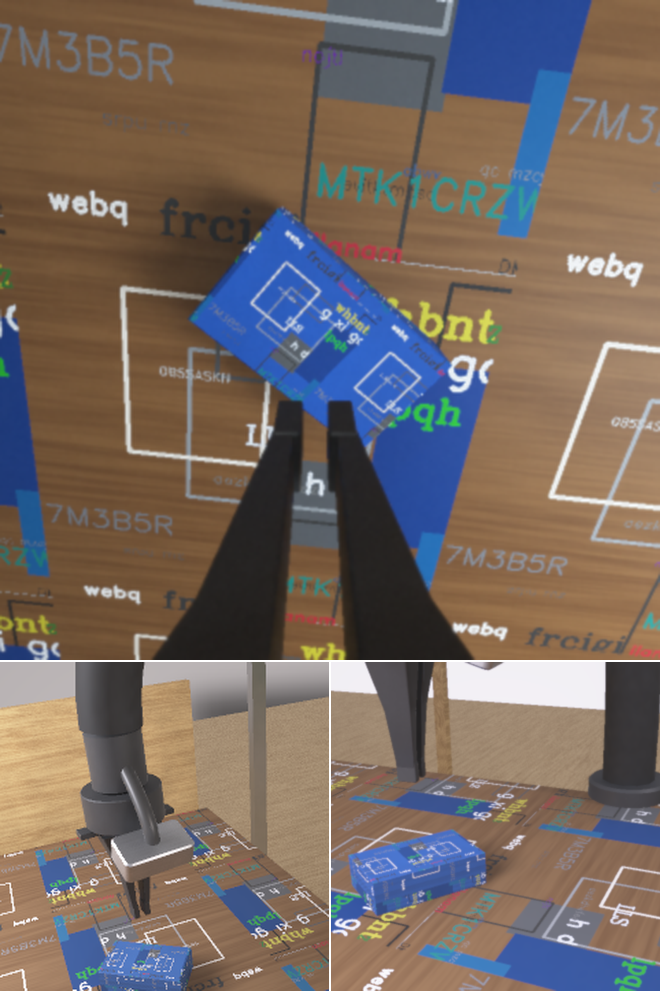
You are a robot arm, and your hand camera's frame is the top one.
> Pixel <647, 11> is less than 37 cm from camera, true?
Yes.
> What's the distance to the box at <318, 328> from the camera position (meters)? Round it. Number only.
0.16
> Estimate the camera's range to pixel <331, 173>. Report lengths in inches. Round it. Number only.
7
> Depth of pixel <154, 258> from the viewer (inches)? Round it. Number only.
7
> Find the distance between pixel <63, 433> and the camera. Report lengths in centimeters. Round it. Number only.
21
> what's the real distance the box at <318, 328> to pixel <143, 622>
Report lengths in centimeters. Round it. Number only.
24
